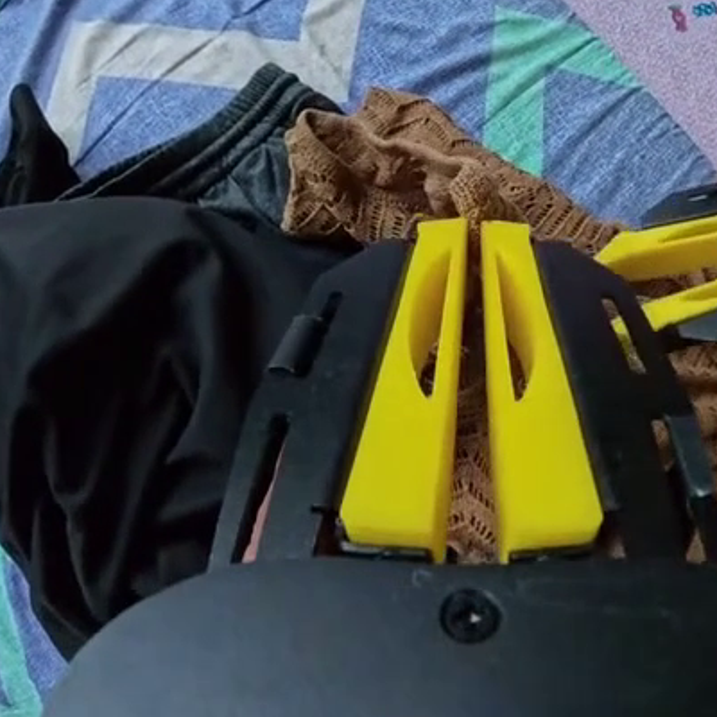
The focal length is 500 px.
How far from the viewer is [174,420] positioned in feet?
1.034

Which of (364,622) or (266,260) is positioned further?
(266,260)

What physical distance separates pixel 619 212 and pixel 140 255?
382mm

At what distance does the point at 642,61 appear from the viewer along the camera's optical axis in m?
0.432

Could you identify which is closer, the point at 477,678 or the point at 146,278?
the point at 477,678

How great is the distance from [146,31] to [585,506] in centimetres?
53.0

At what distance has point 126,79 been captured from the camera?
41.0 centimetres

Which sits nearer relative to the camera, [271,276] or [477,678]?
[477,678]

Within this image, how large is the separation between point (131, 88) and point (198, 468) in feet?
1.118

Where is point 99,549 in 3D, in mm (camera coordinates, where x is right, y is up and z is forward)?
(-166, -125, 299)

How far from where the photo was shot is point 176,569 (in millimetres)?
310

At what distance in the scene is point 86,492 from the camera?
0.961 feet

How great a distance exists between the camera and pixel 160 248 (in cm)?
30.4

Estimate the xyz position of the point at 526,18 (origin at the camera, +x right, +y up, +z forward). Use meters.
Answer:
(0.149, 0.323, 0.387)

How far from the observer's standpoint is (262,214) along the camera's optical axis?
379mm

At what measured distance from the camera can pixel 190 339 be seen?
1.013ft

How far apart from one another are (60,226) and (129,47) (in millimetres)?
232

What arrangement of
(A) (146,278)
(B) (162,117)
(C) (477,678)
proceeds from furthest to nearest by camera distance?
(B) (162,117) → (A) (146,278) → (C) (477,678)

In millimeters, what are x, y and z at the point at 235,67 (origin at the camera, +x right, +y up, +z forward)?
(-125, 252, 405)

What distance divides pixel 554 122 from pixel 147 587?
480 mm

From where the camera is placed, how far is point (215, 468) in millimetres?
306

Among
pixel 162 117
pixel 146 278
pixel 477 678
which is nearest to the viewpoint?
pixel 477 678
